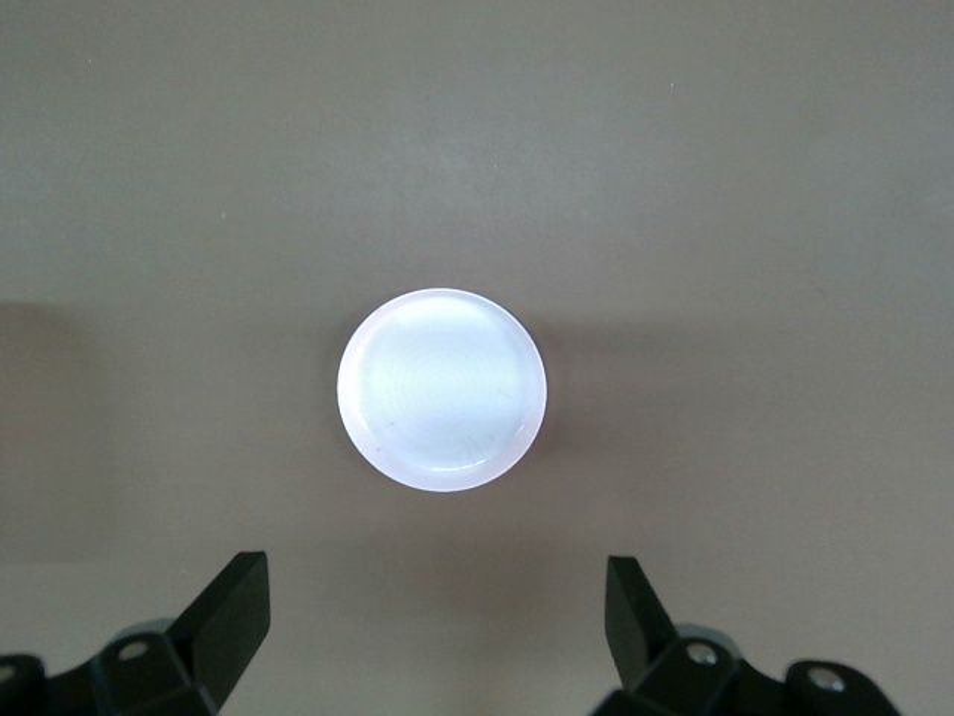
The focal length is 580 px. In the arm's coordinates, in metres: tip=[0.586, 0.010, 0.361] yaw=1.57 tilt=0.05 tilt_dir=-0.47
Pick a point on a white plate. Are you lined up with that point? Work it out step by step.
White plate: pixel (441, 379)
Going straight down, the gripper lands at: (474, 360)
Offset right in the picture ~ -0.030 m
Offset up in the picture ~ -0.018 m
Picture right, in the arm's axes = (cos(yaw), sin(yaw)) = (cos(1.57), sin(1.57)) = (0.001, 1.000)
Picture up, in the arm's axes = (-sin(yaw), cos(yaw)) = (-1.000, 0.001)
Move = offset right * picture right + offset up * picture up = -0.030 * (0.001, 1.000) + (-0.018) * (-1.000, 0.001) = (0.018, -0.030) m
Goal = tip + move = (0.586, 0.010) + (0.018, -0.030) = (0.604, -0.020) m
Length of the move = sqrt(0.018**2 + (-0.030)**2) = 0.035 m
Lined up (within 0.02 m)? 0.035 >= 0.02, so no
